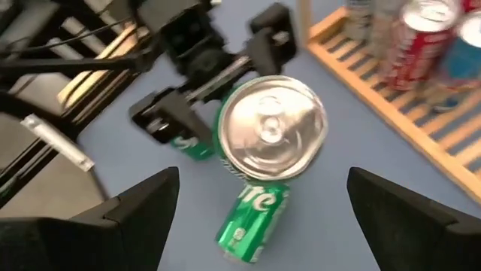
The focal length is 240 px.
For the fingers to point right at the Coke can at pixel [428, 18], the wrist-cam view says move up.
Relative to where the gripper currently aims, the blue-tabbed can at pixel [456, 78] lies 240 mm to the right and 20 mm up.
For alignment with the Coke can at pixel [428, 18], the direction of travel is right.
For the fingertips to be even with the blue-tabbed can at pixel [456, 78], the arm must advance 193 mm.
